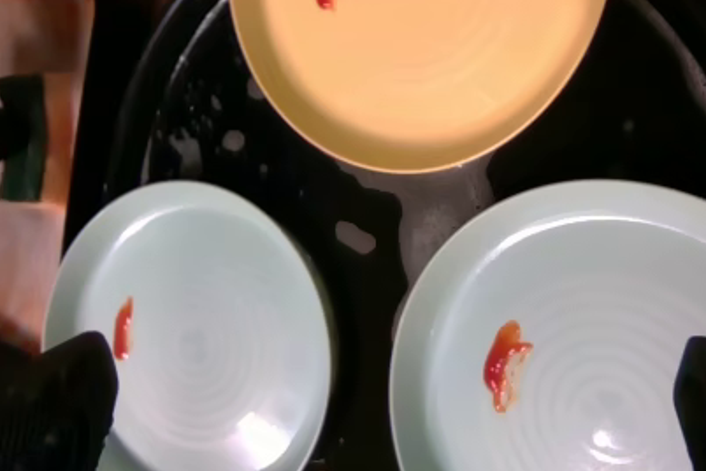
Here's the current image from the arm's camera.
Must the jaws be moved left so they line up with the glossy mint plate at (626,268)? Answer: no
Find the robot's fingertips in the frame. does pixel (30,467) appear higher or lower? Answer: lower
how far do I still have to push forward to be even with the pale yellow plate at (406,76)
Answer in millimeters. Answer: 191 millimeters
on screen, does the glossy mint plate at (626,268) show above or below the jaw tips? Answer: above
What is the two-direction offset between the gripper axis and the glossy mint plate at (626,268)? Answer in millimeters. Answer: right 92 millimeters, down 53 millimeters
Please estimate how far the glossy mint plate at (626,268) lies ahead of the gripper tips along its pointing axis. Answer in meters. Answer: 0.115 meters
